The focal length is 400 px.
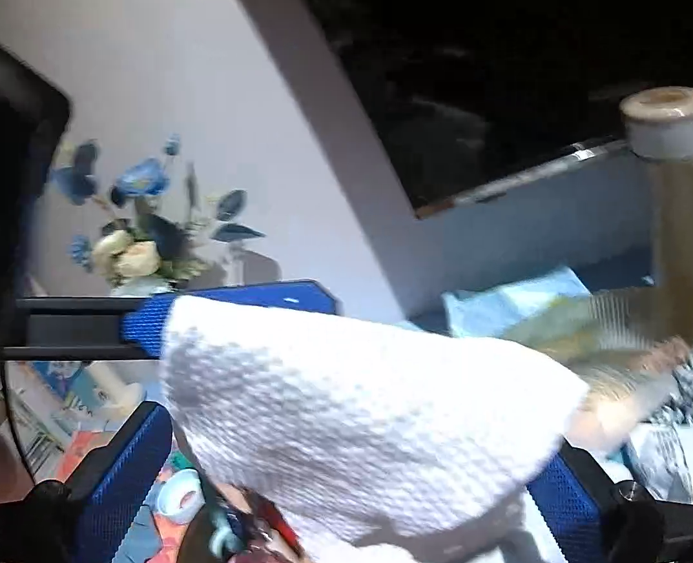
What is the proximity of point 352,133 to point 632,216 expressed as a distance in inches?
12.77

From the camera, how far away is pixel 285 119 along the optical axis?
0.401m

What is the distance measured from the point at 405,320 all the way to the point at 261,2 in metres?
0.413

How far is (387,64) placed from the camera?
25.6 centimetres

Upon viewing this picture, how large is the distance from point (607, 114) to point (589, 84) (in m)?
0.026

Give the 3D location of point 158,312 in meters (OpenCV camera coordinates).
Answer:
(-0.051, 0.008, 0.100)

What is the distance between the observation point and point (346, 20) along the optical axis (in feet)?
0.803

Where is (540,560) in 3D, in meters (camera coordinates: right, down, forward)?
(0.092, 0.129, 0.136)

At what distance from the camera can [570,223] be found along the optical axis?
38.4cm

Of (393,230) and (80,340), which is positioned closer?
(80,340)

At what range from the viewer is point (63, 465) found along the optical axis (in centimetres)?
54.8

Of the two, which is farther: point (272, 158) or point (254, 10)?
point (272, 158)

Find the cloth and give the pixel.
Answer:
(362, 414)

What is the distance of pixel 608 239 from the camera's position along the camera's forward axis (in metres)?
0.380

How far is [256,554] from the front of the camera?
138mm

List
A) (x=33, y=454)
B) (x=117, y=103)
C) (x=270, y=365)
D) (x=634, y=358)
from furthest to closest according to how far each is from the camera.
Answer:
(x=33, y=454), (x=117, y=103), (x=634, y=358), (x=270, y=365)

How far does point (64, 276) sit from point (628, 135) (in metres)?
0.830

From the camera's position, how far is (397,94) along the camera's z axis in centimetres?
26.7
